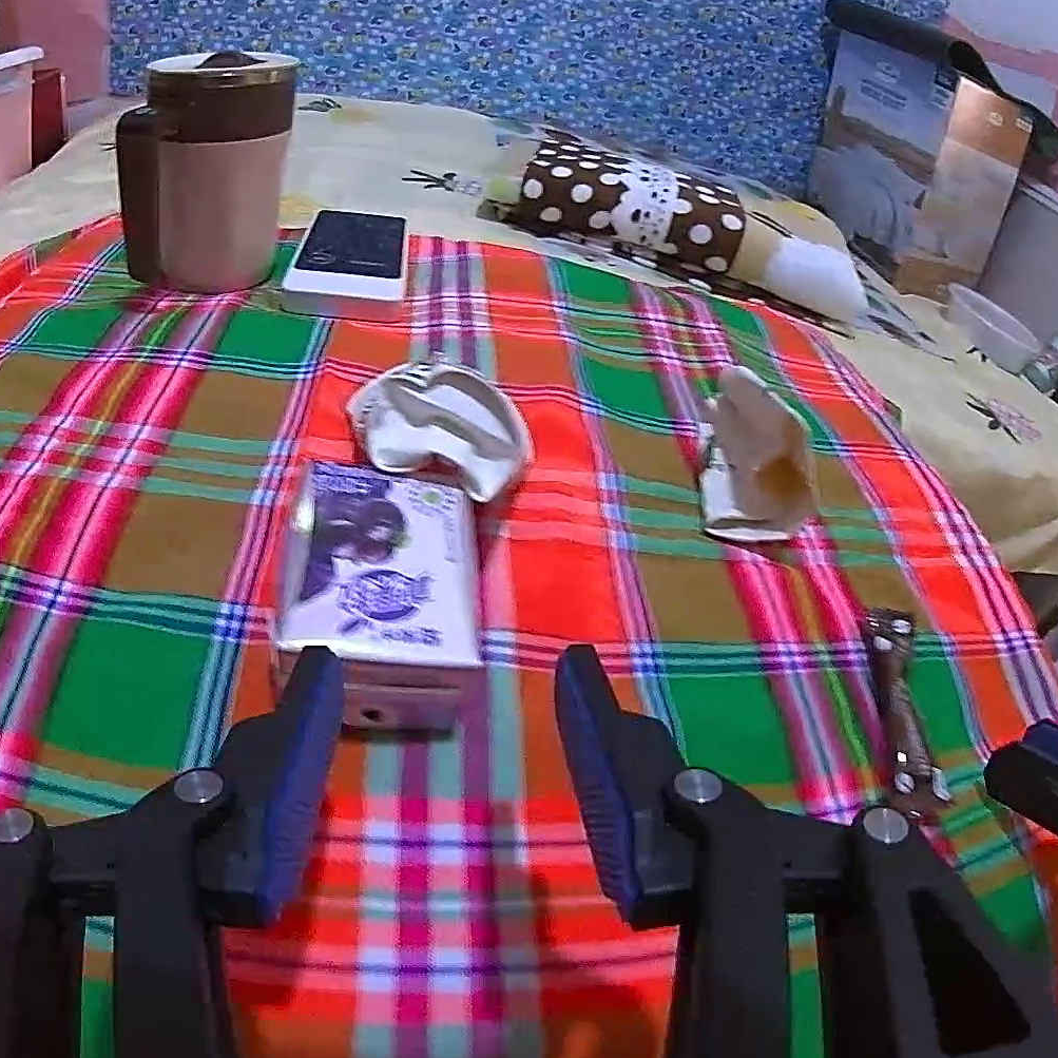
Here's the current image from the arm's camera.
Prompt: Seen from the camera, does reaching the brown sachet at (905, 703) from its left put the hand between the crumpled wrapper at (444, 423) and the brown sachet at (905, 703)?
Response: yes

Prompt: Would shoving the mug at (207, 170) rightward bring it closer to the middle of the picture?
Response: yes

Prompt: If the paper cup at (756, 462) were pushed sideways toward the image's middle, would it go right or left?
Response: left

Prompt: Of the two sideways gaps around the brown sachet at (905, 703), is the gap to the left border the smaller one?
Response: no

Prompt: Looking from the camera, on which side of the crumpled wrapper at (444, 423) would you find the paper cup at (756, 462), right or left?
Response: right

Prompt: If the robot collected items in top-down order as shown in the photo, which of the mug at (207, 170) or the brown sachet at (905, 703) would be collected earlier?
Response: the mug

